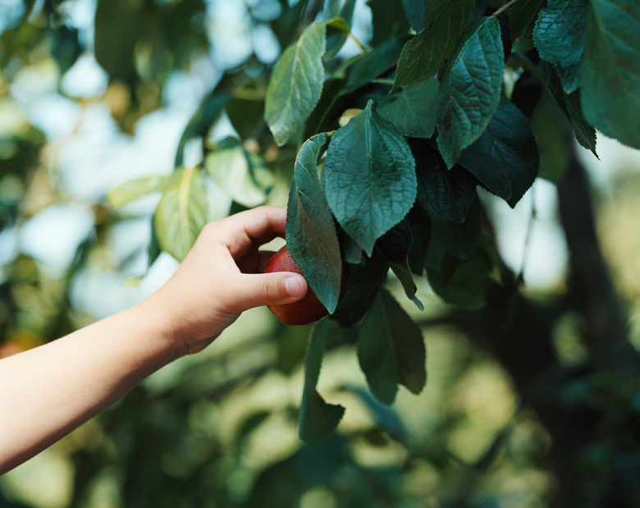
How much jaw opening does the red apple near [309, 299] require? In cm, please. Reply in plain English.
I'd estimate 6.1 centimeters.
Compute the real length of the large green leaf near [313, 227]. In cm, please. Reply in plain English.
My estimate is 9.8 centimeters.
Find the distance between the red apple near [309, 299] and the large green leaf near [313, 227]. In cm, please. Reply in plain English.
Estimated: 8.5 centimeters.
